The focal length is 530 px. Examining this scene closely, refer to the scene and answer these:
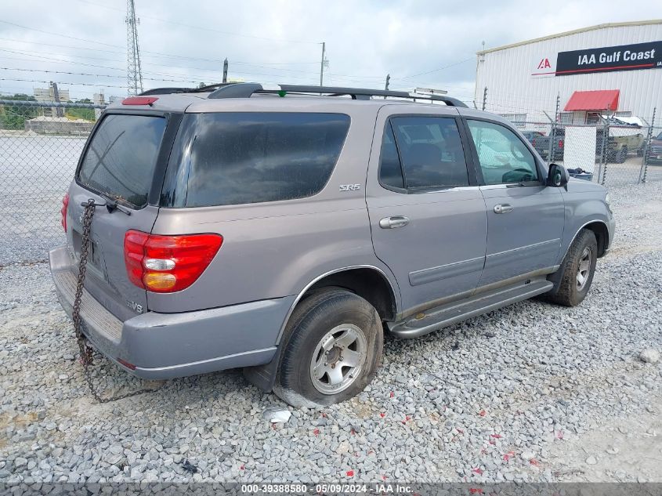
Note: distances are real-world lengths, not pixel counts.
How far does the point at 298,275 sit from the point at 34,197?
994 cm

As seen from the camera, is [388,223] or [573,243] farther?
[573,243]

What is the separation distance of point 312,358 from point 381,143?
4.75ft

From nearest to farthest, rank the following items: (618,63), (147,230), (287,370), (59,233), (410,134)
(147,230), (287,370), (410,134), (59,233), (618,63)

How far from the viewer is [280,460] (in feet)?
9.58

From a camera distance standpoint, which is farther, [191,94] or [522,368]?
[522,368]

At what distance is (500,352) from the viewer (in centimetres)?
428

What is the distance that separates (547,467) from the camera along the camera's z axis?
9.55 ft

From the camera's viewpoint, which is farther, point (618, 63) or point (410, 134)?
point (618, 63)

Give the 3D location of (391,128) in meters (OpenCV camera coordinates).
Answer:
(0.41, -0.80, 3.59)

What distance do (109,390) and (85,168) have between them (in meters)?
1.54

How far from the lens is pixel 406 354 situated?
4211 mm

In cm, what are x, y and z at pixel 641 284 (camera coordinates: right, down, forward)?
(352, 41, 604)

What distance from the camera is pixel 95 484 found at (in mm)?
2668

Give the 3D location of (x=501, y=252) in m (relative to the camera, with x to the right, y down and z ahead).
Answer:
(1.37, 0.04, 4.27)

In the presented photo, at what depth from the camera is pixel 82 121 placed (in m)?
8.98

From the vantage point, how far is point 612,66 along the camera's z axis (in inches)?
1302

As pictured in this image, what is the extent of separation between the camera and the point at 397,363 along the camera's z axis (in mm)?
4055

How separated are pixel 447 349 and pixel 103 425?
8.44 ft

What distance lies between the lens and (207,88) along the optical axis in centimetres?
348

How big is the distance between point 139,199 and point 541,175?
134 inches

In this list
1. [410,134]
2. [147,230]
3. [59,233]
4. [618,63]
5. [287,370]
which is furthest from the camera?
[618,63]

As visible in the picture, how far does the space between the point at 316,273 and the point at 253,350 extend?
56 cm
